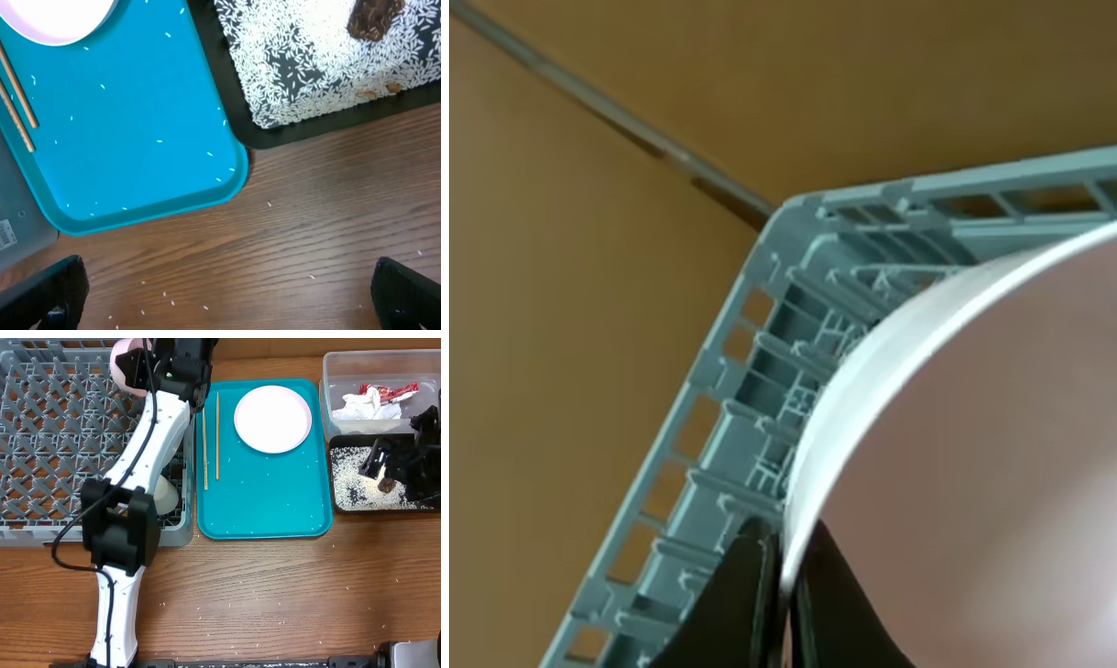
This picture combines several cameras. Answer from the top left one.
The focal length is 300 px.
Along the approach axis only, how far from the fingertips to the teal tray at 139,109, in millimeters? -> 242 mm
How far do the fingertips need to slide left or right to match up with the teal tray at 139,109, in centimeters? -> left: 9.6 cm
